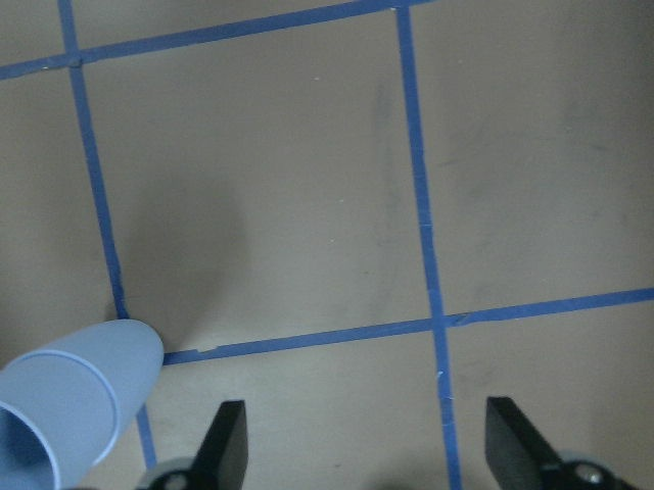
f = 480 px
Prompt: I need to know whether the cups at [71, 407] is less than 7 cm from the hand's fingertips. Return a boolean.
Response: False

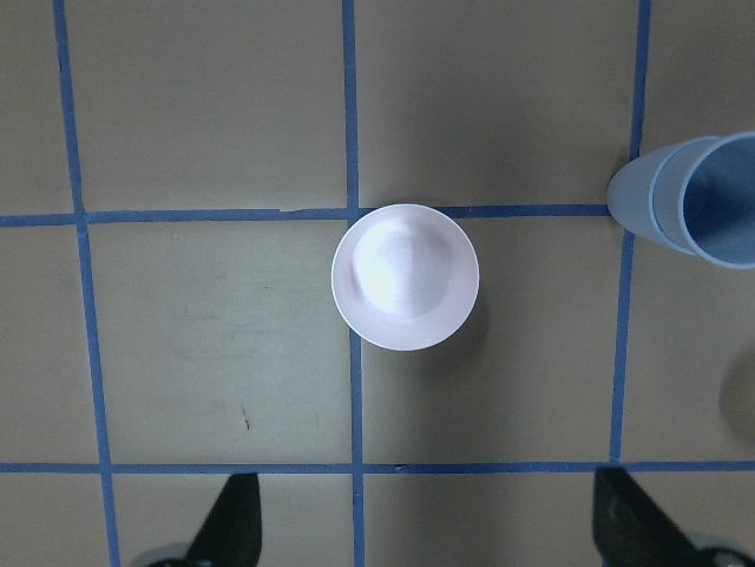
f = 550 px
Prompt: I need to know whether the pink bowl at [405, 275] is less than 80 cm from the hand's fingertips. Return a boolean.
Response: True

